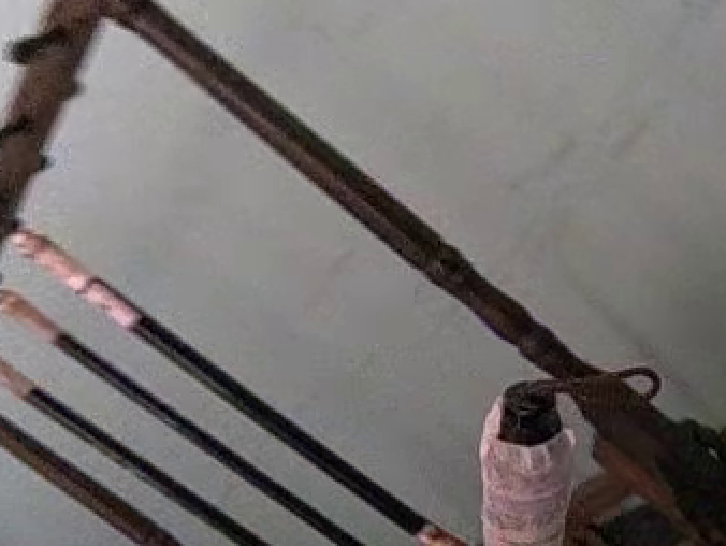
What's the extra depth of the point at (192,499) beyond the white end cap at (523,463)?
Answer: 25.3 cm
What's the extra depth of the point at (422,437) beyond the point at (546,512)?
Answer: 37.5 cm
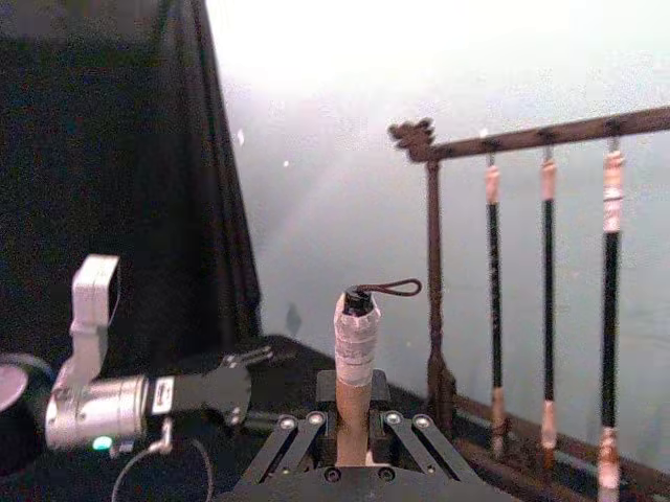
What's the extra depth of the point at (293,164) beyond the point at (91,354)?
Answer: 45.1 cm
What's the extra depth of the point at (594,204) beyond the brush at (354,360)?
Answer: 25.7 cm
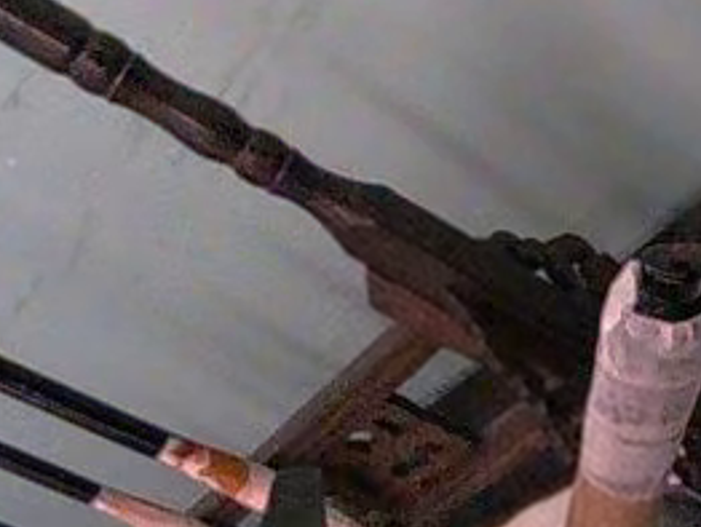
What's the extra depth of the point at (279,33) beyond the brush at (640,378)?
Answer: 22.2 cm
